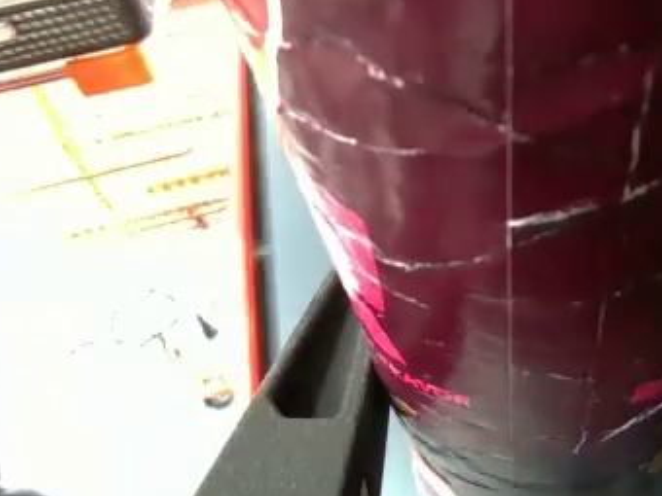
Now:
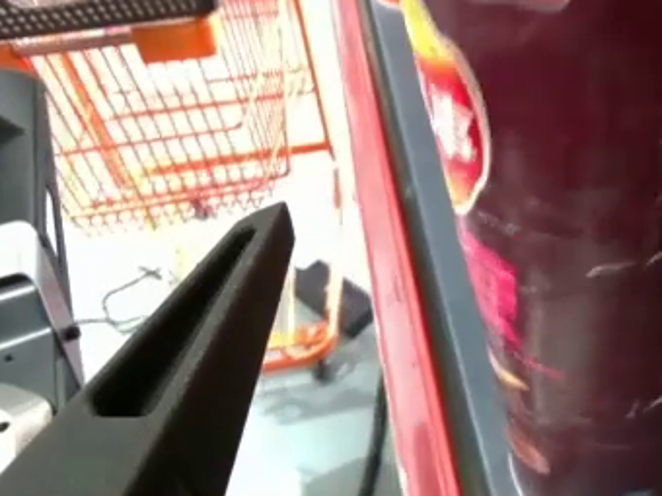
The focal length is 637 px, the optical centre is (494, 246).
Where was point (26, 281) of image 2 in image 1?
out of view
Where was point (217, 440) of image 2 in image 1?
on the gripper
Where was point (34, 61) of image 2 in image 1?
out of view
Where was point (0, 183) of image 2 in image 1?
out of view
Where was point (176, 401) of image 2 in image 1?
on the gripper
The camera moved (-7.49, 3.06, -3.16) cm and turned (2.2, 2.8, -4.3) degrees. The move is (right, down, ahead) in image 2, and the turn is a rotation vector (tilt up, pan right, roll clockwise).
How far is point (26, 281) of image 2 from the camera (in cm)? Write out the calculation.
Same point in image 1: out of view, so can't triangulate
Depth by eye ≈ 38.7 cm
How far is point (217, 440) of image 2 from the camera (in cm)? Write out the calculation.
Same point in image 1: it moves with the camera, so can't triangulate
Depth by eye ≈ 8.9 cm
